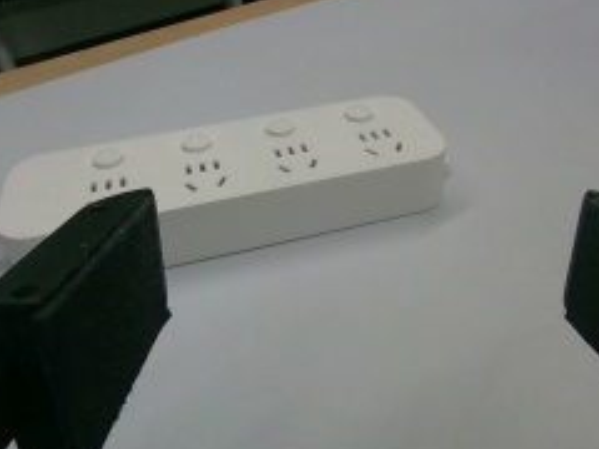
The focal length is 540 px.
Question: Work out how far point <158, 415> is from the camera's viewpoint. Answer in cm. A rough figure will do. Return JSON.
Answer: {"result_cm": 19}

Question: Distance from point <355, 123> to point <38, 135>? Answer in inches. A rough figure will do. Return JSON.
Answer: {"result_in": 8}

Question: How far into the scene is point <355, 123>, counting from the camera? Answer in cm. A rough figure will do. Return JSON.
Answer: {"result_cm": 28}

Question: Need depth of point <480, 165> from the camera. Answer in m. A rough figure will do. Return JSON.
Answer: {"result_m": 0.30}

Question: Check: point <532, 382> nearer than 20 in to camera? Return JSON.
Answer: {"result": true}

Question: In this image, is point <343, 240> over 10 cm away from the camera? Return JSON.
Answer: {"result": true}

